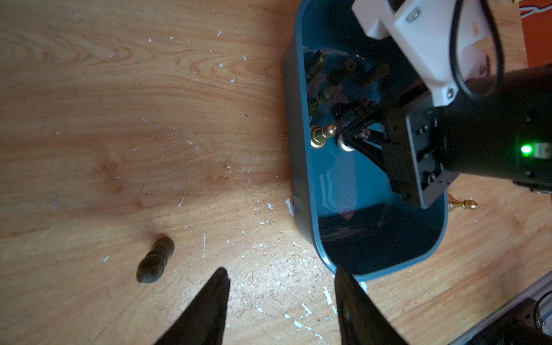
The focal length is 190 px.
the depth at the point at x=196, y=276?
a. 438 millimeters b. 278 millimeters c. 177 millimeters
c
With the point at x=213, y=247 as zero, what's the depth of the point at x=325, y=333?
a. 34 millimeters b. 67 millimeters
a
Checking: how far is the point at x=474, y=137 from my camera right now?
a. 49 millimeters b. 102 millimeters
b
Determine whether the point at x=266, y=301 is positioned at a distance of less than 400 millimeters from the camera.
a. Yes b. No
a
Depth reading at the point at x=102, y=272?
a. 154 millimeters b. 70 millimeters c. 15 millimeters d. 32 millimeters
a
